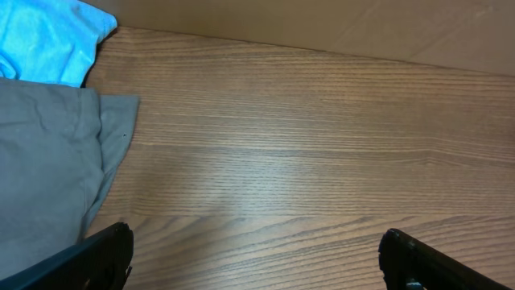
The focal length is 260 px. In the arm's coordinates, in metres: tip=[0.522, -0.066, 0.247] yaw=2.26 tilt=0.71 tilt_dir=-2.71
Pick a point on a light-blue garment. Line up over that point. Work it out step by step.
Light-blue garment: pixel (48, 40)
Where the gripper would land: (215, 215)
Error right in the image ≈ -0.208 m
Error up in the image ≈ 0.199 m
Image right, in the arm's axes = (cos(yaw), sin(yaw)) = (cos(2.26), sin(2.26)) = (-0.636, 0.772)
Image up, in the arm's axes = (-sin(yaw), cos(yaw)) = (-0.772, -0.636)
Move = error right * image right + error up * image up = -0.208 * (-0.636, 0.772) + 0.199 * (-0.772, -0.636) = (-0.021, -0.287) m
Target = tip + move = (0.522, -0.066) + (-0.021, -0.287) = (0.501, -0.353) m
Distance to move = sqrt((-0.021)^2 + (-0.287)^2) = 0.288 m
Lined up to begin with (within 0.02 m)? 0.288 >= 0.02, so no
